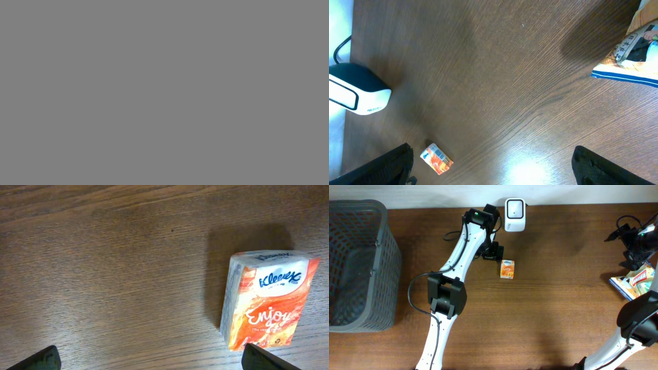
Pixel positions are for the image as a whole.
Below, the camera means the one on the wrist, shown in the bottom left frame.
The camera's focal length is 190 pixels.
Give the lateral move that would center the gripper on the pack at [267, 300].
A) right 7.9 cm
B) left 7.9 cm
A)
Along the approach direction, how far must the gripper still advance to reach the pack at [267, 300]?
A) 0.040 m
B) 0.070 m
A)
